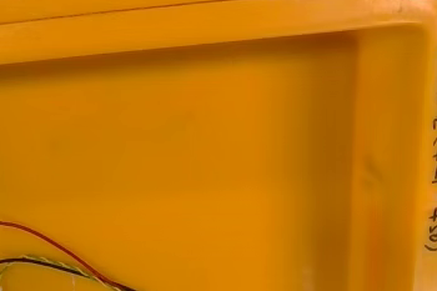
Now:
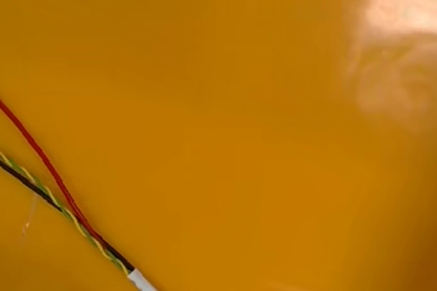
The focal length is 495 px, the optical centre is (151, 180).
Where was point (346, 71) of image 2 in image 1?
[219, 146]
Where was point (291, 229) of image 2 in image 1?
[227, 241]
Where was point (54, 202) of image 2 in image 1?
[84, 275]
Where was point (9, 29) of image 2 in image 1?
[23, 192]
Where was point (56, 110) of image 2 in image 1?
[66, 225]
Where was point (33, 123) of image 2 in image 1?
[56, 236]
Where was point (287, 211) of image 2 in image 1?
[220, 232]
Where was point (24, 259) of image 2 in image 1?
out of view
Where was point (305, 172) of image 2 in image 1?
[221, 208]
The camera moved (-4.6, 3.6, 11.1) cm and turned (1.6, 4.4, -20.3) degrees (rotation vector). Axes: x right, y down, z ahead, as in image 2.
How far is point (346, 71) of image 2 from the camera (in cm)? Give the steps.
Match in image 1: (219, 146)
Lens distortion: small
With the camera's turn undone = (219, 146) rotated by (-1.6, -4.4, 20.3) degrees = (186, 179)
Shift in x = 186 - 346 = -160 px
Pixels from centre = 186 - 151 = 35 px
Depth = (focal length · move right - pixels from centre · move ahead) / shift = (495 · (-4.6) - 35 · 11.1) / (-160) = (-2277 - 388.5) / (-160) = -2665.5 / (-160) = 16.7 cm
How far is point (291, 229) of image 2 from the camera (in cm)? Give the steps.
Match in image 1: (227, 241)
Lens distortion: small
With the camera's turn undone = (227, 241) rotated by (-1.6, -4.4, 20.3) degrees = (161, 270)
Shift in x = 161 - 291 = -130 px
Pixels from centre = 161 - 151 = 10 px
Depth = (focal length · move right - pixels from centre · move ahead) / shift = (495 · (-4.6) - 10 · 11.1) / (-130) = (-2277 - 111) / (-130) = -2388 / (-130) = 18.4 cm
